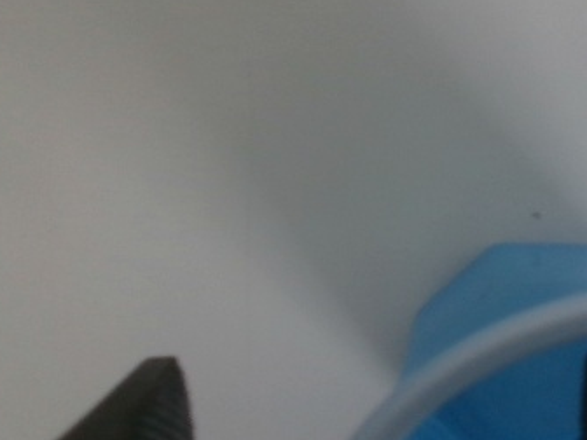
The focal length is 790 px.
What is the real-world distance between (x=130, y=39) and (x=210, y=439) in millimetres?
83

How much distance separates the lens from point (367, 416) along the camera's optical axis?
160 mm

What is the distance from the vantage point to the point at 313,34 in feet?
0.505

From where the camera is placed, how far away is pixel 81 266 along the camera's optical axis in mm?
167

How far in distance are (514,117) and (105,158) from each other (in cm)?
8.2

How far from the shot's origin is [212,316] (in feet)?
0.536

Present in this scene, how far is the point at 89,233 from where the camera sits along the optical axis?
0.543ft

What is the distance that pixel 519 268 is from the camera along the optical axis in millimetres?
149

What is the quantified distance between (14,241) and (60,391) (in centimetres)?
3.2

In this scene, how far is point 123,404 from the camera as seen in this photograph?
0.337ft

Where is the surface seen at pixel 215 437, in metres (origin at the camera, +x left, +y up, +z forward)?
(0.016, -0.045, 0.166)

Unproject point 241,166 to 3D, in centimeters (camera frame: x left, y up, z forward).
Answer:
(1.0, 1.1, 15.9)

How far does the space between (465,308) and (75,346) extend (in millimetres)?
80

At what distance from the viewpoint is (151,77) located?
16.0cm
